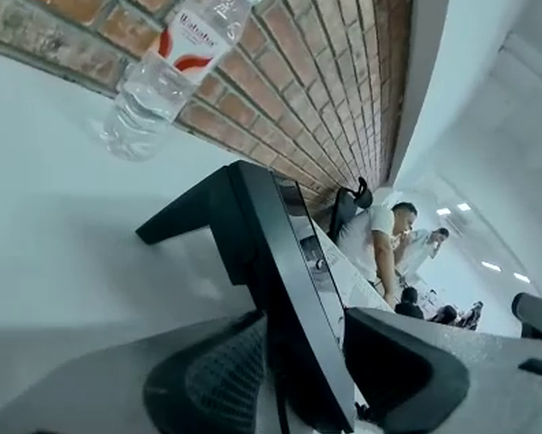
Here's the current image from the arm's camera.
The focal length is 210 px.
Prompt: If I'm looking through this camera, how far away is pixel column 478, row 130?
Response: approx. 185 centimeters

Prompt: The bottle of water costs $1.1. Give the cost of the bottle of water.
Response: $1.1

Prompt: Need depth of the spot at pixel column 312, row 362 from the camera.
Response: approx. 11 centimeters

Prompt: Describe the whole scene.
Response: A tilted view shows a white tabletop along a brick wall, with a clear plastic bottle and a black device on a stand between the dark gripper fingers. In the background, people in light-coloured shirts are in a bright white room with ceiling lights.

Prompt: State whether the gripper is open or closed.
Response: Open

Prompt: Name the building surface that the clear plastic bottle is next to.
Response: A brick wall

